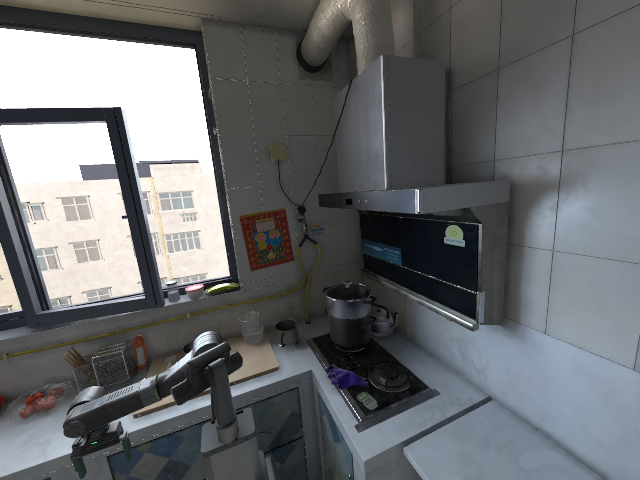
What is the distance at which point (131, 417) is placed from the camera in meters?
1.225

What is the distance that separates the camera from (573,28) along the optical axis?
0.752 m

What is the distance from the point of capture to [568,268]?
845 millimetres

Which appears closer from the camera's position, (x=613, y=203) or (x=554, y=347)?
(x=613, y=203)

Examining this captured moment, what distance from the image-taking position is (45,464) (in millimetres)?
1043

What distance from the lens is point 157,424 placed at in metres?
1.183

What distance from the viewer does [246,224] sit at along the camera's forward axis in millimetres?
1743

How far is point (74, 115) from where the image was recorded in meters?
1.313

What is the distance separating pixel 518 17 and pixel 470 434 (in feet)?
5.046

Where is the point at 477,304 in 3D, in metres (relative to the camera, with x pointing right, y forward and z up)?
(0.620, 1.007, -0.254)

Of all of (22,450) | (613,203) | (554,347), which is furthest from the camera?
(22,450)

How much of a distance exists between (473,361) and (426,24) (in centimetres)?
162.7

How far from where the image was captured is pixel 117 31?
1452 mm

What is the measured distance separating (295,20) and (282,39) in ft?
0.449

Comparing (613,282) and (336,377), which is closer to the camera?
(613,282)

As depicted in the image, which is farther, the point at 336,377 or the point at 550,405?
the point at 336,377

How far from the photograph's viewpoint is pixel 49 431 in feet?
3.887

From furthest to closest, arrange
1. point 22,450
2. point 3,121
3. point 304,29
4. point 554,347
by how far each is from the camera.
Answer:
point 304,29, point 3,121, point 22,450, point 554,347

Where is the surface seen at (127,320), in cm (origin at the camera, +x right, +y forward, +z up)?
(-117.3, 155.9, -49.0)

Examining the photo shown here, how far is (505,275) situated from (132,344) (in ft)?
6.748

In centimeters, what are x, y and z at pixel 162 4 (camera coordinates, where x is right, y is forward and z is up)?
(-83.6, 135.9, 125.0)

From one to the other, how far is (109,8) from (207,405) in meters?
2.119

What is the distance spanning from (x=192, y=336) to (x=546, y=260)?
6.324 ft
